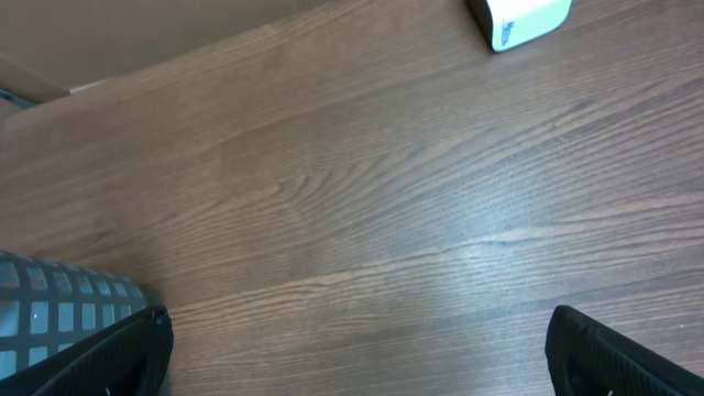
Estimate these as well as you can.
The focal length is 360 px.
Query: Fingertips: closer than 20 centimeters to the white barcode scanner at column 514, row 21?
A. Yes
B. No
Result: B. No
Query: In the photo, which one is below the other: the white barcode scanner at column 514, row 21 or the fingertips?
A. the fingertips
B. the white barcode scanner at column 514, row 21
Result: A. the fingertips
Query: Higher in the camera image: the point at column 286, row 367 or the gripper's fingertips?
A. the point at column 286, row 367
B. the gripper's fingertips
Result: B. the gripper's fingertips
